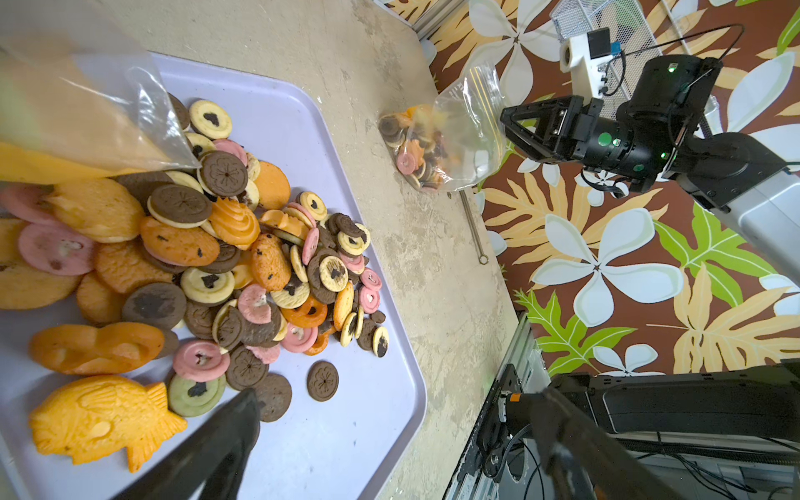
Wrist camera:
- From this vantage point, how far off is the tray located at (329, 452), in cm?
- 23.9 centimeters
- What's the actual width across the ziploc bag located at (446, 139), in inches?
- 6.5 inches
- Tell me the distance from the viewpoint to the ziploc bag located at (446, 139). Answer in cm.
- 42.6 centimeters
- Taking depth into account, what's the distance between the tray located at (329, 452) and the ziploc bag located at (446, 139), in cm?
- 39.1 centimeters
